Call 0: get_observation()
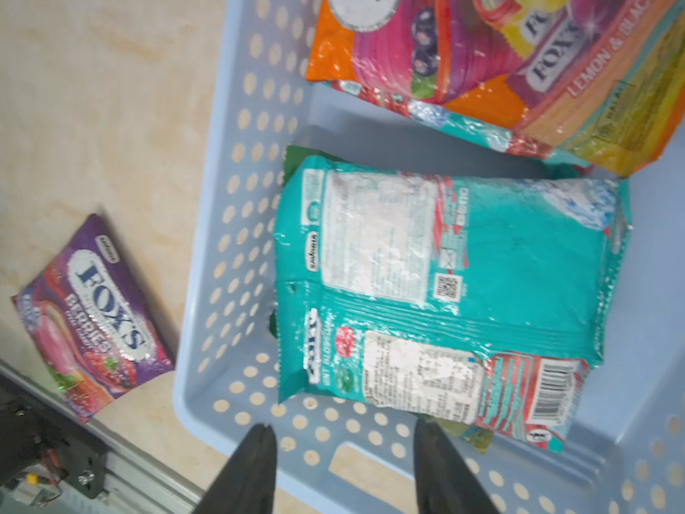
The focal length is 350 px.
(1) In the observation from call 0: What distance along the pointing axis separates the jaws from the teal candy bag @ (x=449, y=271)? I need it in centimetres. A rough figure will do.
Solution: 7 cm
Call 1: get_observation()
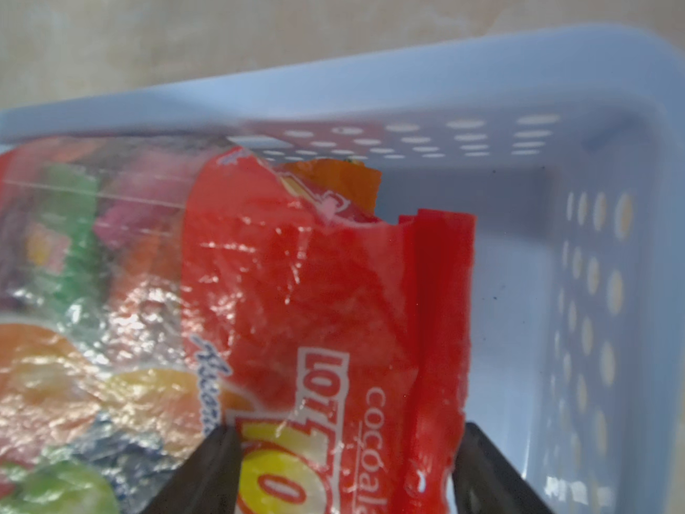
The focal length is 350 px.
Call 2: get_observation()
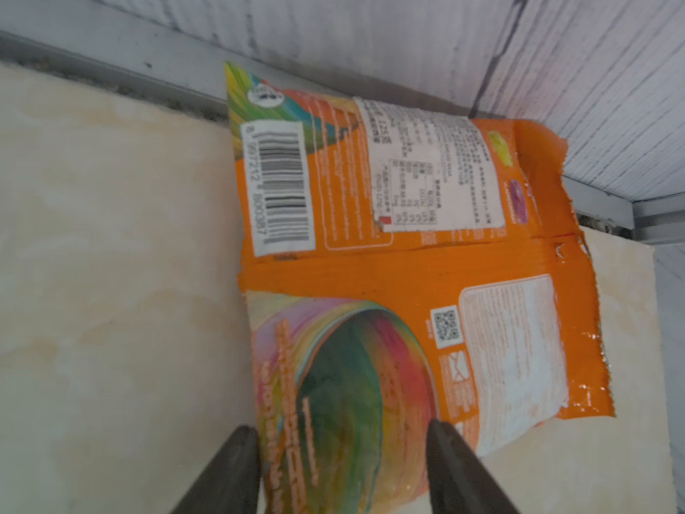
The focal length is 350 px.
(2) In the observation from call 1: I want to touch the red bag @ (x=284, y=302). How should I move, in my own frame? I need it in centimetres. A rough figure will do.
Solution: 1 cm to the left / 4 cm up / 0 cm forward
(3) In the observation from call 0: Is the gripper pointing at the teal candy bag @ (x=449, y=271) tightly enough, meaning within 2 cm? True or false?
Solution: False
